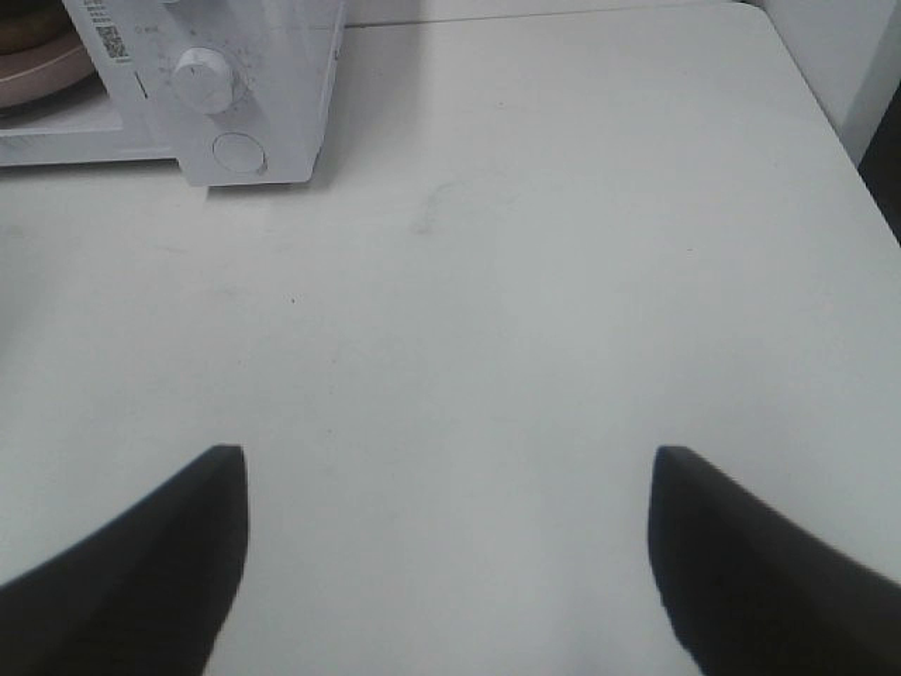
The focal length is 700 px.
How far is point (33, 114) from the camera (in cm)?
54.0
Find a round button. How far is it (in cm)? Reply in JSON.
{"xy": [204, 78], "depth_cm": 43.3}
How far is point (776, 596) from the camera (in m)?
0.082
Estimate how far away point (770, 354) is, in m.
0.413
